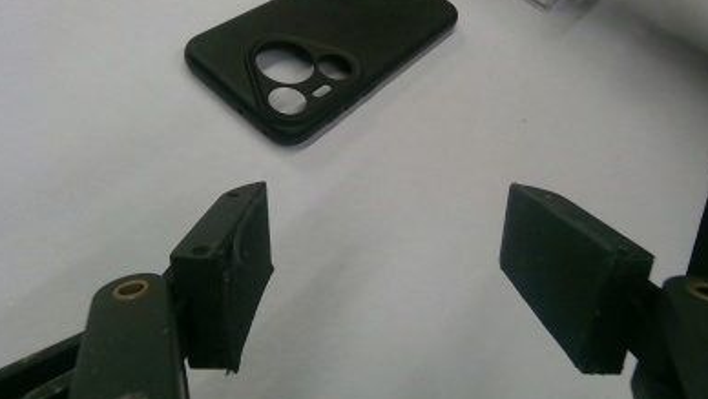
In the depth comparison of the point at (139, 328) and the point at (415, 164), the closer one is the point at (139, 328).
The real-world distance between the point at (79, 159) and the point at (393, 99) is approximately 6 inches.
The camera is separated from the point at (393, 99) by 9 inches.
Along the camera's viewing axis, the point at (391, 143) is 8 inches out.
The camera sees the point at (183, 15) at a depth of 8 inches.
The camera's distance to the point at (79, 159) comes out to 6 inches.
